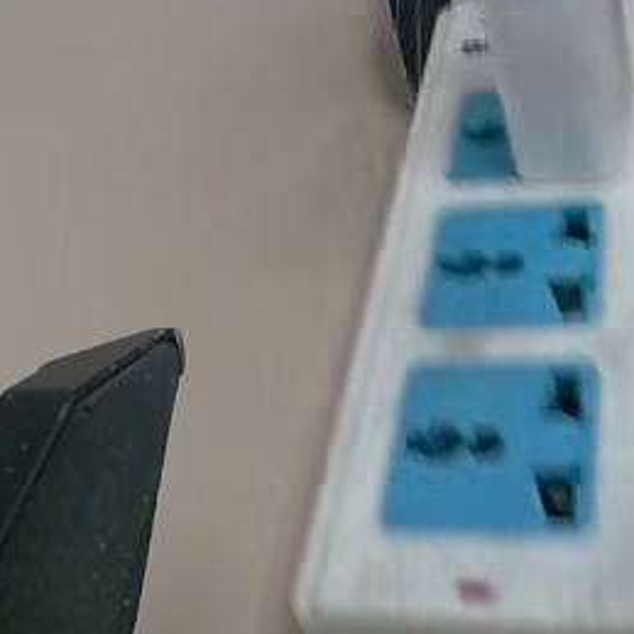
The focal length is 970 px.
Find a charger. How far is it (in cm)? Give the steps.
Pixel: (554, 57)
Opposite edges: (488, 44), (622, 26)
Size in the image = √((622 - 488)² + (44 - 26)²) = 135 px
True size ≈ 2.5 cm
Depth = focal length × true size / size in the image = 970 × 2.5 / 135 = 18.0 cm
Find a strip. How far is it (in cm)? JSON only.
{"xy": [515, 434], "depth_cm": 15.7}
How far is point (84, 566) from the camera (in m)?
0.08
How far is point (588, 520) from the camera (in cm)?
14.4
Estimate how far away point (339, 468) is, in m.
0.16
